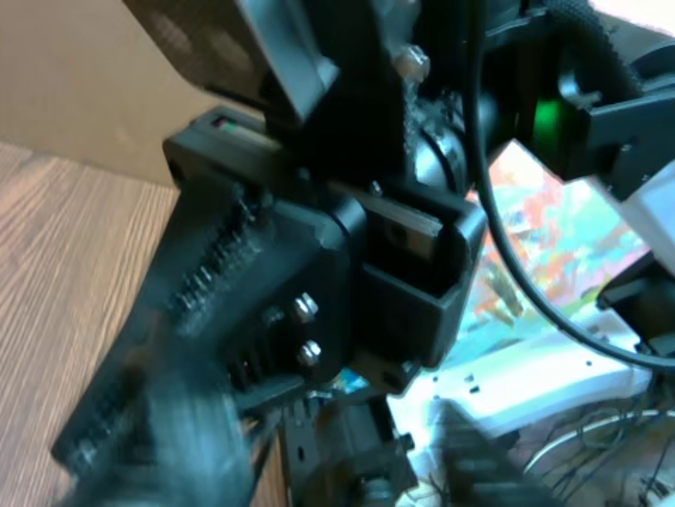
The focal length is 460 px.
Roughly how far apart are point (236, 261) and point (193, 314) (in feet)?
0.054

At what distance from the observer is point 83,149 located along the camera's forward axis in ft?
2.368

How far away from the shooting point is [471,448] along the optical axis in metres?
0.071

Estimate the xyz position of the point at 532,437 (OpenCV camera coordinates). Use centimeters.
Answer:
(53.4, 50.3, 124.0)

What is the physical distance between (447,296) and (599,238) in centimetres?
110.1

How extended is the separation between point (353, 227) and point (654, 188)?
210 mm

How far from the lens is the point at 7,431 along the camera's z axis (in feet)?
1.283

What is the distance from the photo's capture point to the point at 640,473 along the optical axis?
3.572ft

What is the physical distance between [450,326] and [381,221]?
39 millimetres

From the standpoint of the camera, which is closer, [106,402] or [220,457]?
[220,457]

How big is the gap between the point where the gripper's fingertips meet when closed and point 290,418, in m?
0.422

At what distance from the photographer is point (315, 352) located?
0.129 m

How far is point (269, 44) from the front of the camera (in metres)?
0.091

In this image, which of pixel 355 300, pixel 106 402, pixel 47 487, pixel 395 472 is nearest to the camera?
pixel 106 402

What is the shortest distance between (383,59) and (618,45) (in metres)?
0.135

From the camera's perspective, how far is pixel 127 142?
0.728 meters

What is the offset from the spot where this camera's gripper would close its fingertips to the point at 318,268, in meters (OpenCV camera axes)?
(-0.004, -0.030, 0.016)

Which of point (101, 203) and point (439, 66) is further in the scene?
point (101, 203)

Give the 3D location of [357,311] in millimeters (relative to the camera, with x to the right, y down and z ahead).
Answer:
(6, 17, 136)

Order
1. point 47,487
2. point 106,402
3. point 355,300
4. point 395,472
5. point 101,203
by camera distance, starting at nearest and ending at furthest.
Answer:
point 106,402 < point 355,300 < point 395,472 < point 47,487 < point 101,203

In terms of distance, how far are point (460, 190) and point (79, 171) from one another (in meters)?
0.725

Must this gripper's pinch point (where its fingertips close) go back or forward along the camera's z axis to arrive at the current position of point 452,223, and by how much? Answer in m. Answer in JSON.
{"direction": "forward", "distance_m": 0.019}

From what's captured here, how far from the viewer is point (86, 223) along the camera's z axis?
63.6 centimetres

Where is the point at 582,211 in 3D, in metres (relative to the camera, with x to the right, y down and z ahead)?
(0.543, -0.092, 1.003)

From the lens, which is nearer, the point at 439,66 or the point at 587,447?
the point at 439,66

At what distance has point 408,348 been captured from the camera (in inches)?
5.38

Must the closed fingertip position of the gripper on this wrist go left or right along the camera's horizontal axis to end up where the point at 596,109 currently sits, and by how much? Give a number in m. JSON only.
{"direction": "right", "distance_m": 0.100}
